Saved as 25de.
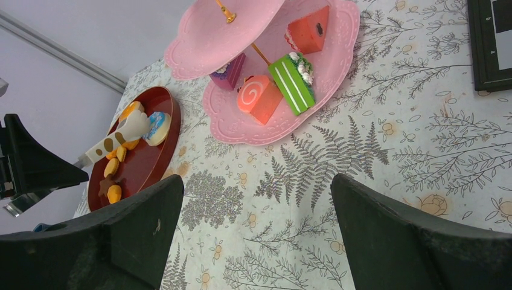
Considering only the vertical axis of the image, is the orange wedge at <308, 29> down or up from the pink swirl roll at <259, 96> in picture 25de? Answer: up
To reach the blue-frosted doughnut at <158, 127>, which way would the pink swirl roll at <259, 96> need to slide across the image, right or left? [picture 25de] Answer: left
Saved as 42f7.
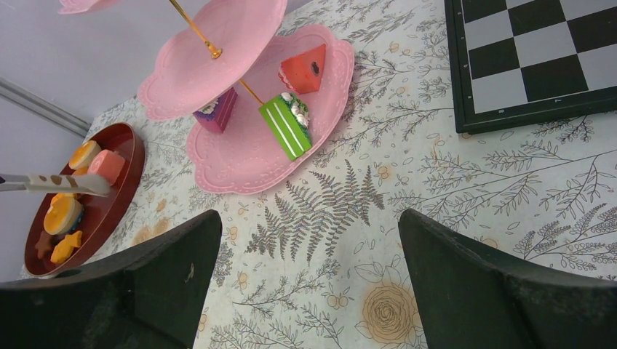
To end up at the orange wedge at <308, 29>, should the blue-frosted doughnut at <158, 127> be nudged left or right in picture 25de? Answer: right
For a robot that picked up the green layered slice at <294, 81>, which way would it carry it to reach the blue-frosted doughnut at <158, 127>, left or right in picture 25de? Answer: left
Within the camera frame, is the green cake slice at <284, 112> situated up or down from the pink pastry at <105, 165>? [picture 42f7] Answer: up
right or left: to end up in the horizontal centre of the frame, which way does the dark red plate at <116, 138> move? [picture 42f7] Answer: right
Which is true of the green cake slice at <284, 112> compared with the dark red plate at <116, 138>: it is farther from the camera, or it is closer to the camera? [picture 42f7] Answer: closer
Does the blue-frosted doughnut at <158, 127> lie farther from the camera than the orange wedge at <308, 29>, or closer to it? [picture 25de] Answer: farther
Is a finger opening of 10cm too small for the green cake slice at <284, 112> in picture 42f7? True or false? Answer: false
